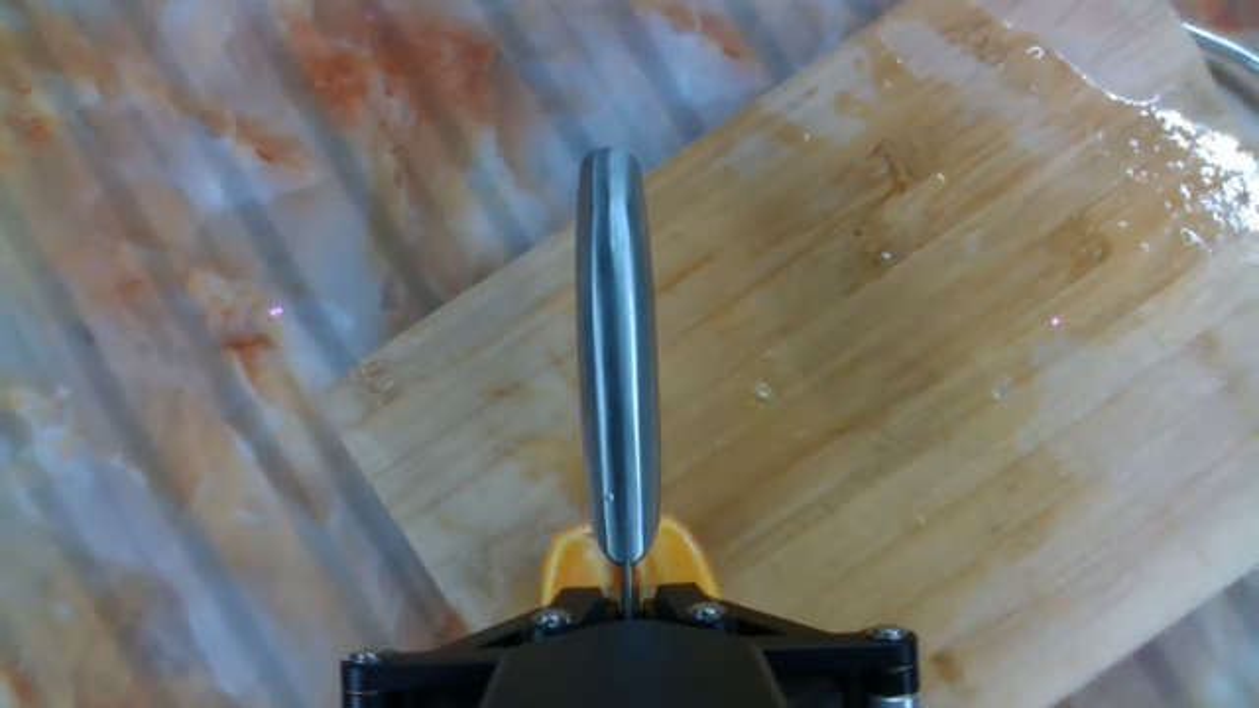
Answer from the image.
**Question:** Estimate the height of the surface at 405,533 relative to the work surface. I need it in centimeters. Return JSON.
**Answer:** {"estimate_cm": 1.7}

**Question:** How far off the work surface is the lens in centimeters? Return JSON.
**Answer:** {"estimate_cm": 33.5}

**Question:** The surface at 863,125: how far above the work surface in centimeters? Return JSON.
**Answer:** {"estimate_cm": 1.7}

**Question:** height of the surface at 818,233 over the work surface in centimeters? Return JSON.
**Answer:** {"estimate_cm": 1.7}

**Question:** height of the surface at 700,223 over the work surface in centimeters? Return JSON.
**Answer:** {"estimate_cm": 1.6}

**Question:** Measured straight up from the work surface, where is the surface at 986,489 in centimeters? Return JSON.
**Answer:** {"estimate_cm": 1.7}

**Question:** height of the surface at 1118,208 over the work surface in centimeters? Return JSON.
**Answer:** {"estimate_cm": 1.7}

